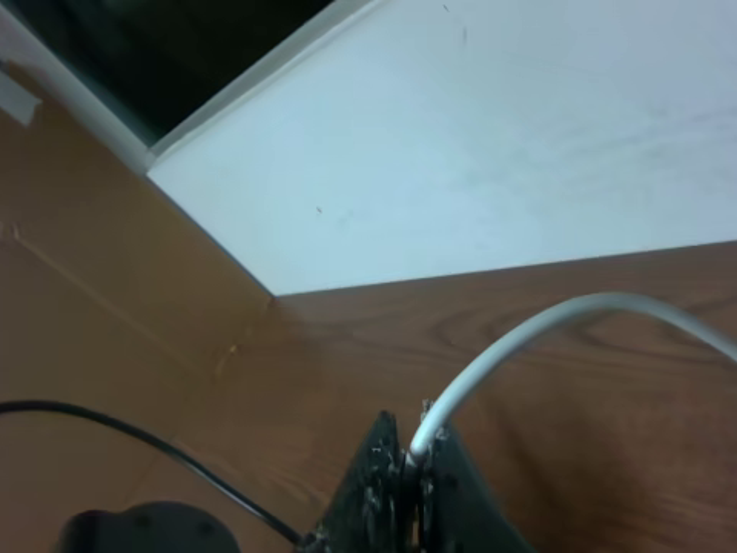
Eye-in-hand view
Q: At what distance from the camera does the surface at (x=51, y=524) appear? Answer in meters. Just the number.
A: 0.792
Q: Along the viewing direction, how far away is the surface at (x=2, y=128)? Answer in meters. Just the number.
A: 0.821
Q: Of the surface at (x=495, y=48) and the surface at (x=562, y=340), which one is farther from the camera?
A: surface at (x=562, y=340)
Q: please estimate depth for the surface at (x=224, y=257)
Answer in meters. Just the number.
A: 1.030
